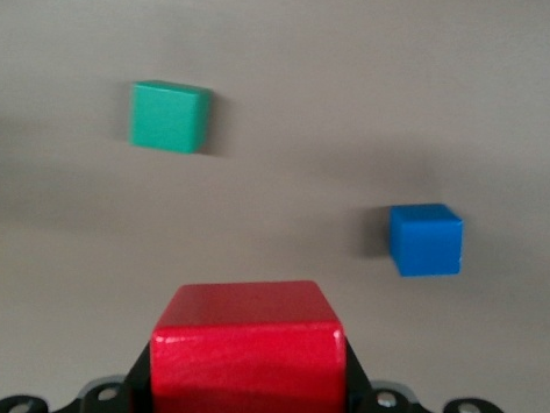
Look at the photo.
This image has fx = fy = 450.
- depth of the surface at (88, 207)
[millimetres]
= 417
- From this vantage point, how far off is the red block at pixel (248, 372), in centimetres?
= 12.0
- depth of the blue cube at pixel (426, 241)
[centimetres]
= 36.7
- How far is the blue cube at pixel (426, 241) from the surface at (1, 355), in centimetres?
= 43.2
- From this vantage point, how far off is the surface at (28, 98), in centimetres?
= 38.9
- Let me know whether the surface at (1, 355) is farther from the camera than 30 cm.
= Yes
